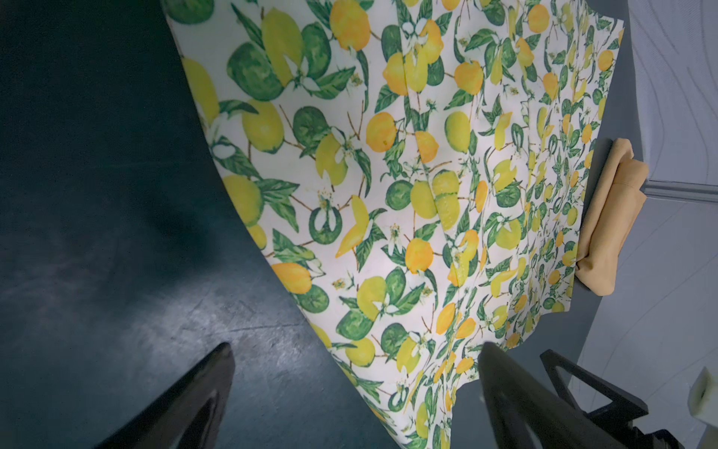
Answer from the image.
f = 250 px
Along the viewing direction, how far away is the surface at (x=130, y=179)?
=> 9.9 centimetres
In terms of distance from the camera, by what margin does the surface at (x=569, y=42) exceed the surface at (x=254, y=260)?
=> 10.3 centimetres
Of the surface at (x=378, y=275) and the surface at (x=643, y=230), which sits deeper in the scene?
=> The surface at (x=643, y=230)
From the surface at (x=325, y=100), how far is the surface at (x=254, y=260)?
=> 8.4 centimetres
